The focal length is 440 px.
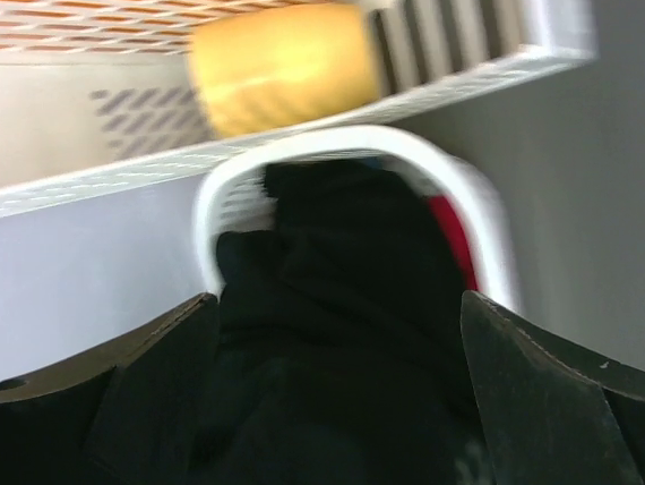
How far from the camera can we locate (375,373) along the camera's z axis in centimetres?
21.5

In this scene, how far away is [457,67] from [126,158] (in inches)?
8.77

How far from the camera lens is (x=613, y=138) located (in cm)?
23.2

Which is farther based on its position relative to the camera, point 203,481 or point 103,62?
point 103,62

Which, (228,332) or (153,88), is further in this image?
(153,88)

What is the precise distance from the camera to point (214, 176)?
31.2 cm

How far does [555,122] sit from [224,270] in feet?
0.732

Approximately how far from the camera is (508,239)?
0.931 feet

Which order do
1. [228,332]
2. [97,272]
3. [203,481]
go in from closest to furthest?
1. [203,481]
2. [228,332]
3. [97,272]

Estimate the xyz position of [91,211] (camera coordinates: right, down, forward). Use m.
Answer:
(-0.161, -0.022, 0.310)

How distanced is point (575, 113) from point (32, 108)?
311 millimetres

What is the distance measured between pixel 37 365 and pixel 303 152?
21.3 cm

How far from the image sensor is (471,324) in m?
0.133

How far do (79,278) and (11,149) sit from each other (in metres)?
0.092

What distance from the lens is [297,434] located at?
6.85 inches

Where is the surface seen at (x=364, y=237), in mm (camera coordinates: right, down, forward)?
(27, -3, 279)

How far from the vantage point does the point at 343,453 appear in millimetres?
169

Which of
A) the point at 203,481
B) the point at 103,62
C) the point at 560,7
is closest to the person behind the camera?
the point at 203,481

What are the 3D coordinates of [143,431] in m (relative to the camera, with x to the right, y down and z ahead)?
(-0.038, 0.040, 0.094)

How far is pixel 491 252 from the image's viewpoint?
0.667 feet

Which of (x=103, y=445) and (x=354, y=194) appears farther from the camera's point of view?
(x=354, y=194)

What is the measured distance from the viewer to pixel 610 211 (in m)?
0.242

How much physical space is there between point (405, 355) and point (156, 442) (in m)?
0.166
